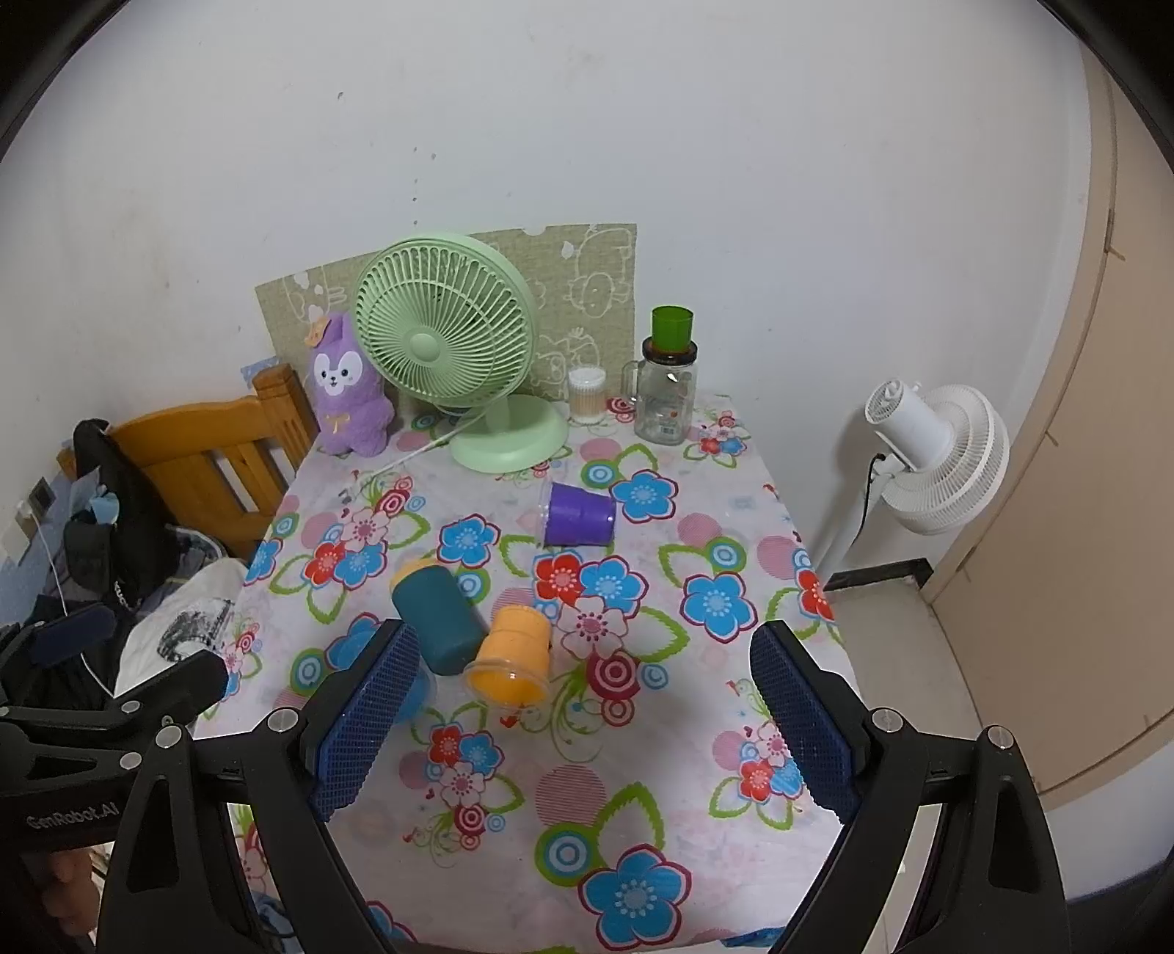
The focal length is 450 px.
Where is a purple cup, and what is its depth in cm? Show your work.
Location: (572, 514)
Endpoints: (539, 512), (615, 516)
Size in pixels = √((615 - 539)² + (516 - 512)²) = 76 px
Physical size ≈ 7.9 cm
Depth = focal length · physical size / size in pixels = 450 · 7.9 / 76 = 46.8 cm
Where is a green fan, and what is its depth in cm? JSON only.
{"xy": [446, 310], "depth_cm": 39.4}
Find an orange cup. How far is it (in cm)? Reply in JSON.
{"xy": [507, 674], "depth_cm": 35.2}
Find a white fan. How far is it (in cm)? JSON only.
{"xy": [943, 472], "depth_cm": 57.9}
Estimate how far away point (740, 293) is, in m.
0.616
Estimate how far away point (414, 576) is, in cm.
41.4
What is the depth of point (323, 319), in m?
0.568
